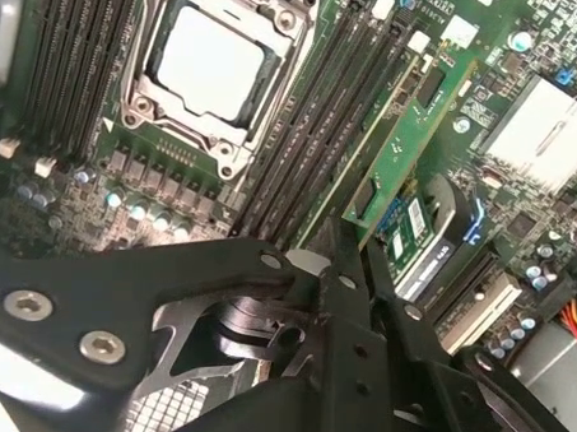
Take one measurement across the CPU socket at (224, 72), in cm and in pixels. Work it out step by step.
Actual size ~ 7.7 cm
Edges: (134, 48), (289, 90)
Size in the image = sqrt((289 - 134)**2 + (90 - 48)**2) = 161 px
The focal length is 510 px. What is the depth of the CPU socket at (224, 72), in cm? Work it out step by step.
Depth = focal length * actual size / size in the image = 510 * 7.7 / 161 = 24.4 cm
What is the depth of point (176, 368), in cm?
10.2
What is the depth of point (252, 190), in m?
0.275
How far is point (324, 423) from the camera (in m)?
0.075
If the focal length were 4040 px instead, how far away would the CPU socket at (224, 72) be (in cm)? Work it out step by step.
Depth = focal length * actual size / size in the image = 4040 * 7.7 / 161 = 193.2 cm
